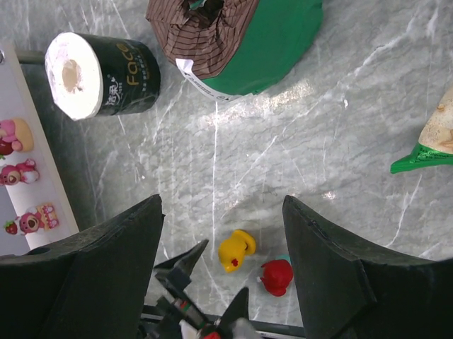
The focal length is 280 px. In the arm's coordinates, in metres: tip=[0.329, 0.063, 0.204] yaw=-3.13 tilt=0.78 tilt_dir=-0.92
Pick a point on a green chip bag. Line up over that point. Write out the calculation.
Green chip bag: pixel (433, 150)
Going straight down, the gripper lands at: (317, 144)
Gap right in the picture: about 0.100 m
Gap up in the picture: about 0.017 m (as if seen from straight overhead; perspective puts the point's pixel below the landing spot)
Picture right, in the arm's axes = (cos(yaw), sin(yaw)) = (cos(-3.13), sin(-3.13)) = (-1.000, -0.012)
Picture up, in the arm's axes = (-sin(yaw), cos(yaw)) = (0.012, -1.000)
Move = gap right * picture right + gap up * picture up = 0.100 * (-1.000, -0.012) + 0.017 * (0.012, -1.000) = (-0.100, -0.018) m
New position = tip + move = (0.329, 0.063) + (-0.100, -0.018) = (0.229, 0.045) m
Distance to move = sqrt((-0.100)^2 + (-0.018)^2) = 0.102 m
Lined up before moving (within 0.02 m)? 0.102 >= 0.02, so no
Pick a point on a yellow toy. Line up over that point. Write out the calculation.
Yellow toy: pixel (239, 245)
Going straight down, the gripper lands at: (317, 144)
Gap right in the picture: about -0.079 m
Gap up in the picture: about -0.132 m
Picture right, in the arm's axes = (cos(yaw), sin(yaw)) = (cos(-3.13), sin(-3.13)) = (-1.000, -0.012)
Picture up, in the arm's axes = (-sin(yaw), cos(yaw)) = (0.012, -1.000)
Move = gap right * picture right + gap up * picture up = -0.079 * (-1.000, -0.012) + (-0.132) * (0.012, -1.000) = (0.077, 0.133) m
New position = tip + move = (0.329, 0.063) + (0.077, 0.133) = (0.406, 0.196) m
Distance to move = sqrt(0.077^2 + 0.133^2) = 0.154 m
Lined up before moving (within 0.02 m)? 0.154 >= 0.02, so no
